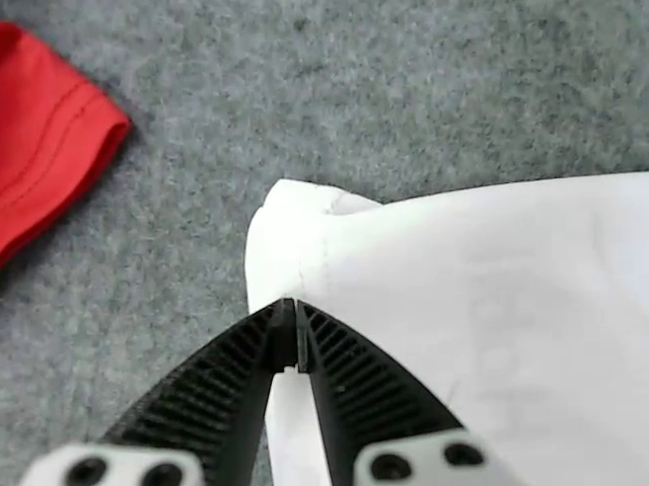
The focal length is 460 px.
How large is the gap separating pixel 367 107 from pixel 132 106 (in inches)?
2.77

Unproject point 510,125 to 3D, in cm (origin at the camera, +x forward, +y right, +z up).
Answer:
(13.8, 5.9, 3.4)

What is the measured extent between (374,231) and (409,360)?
0.04 m

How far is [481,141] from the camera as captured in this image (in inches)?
5.45

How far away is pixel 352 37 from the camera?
138mm

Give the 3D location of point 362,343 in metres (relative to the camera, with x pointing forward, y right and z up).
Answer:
(0.106, 0.012, -0.024)

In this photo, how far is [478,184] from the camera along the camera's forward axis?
0.14m

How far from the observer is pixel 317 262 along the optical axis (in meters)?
0.13

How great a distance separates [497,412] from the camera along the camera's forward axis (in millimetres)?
132

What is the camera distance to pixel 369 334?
5.28 inches

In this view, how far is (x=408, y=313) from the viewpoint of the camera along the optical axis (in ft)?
0.44

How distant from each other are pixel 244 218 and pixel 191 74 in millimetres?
46

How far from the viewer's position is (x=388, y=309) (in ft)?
0.44

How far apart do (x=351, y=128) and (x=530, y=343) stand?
0.08m

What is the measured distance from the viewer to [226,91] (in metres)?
0.14

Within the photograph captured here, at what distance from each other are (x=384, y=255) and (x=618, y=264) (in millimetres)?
65

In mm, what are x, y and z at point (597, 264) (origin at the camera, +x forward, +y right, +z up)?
(130, 80, -8)

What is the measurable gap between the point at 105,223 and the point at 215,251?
0.03 m
